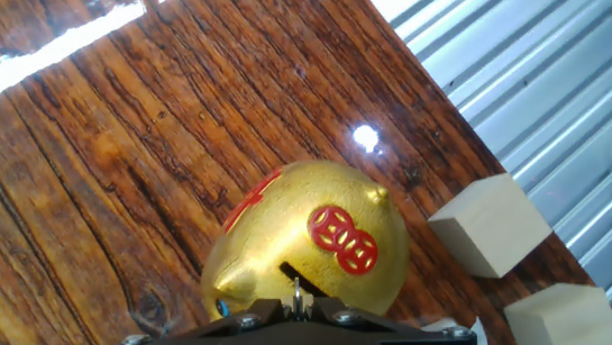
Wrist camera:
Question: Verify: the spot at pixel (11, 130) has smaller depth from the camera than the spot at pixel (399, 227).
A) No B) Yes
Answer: A

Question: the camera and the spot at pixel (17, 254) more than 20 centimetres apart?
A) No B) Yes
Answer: B

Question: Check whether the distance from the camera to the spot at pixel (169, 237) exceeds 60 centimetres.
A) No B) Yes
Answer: A

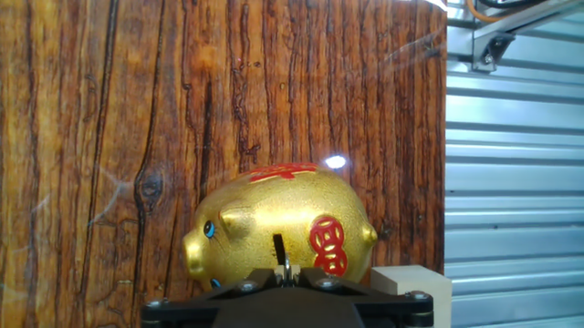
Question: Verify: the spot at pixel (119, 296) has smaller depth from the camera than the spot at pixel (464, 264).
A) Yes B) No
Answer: A

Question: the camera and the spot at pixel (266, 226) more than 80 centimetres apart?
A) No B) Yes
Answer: A

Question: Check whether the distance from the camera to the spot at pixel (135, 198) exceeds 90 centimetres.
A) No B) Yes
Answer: A

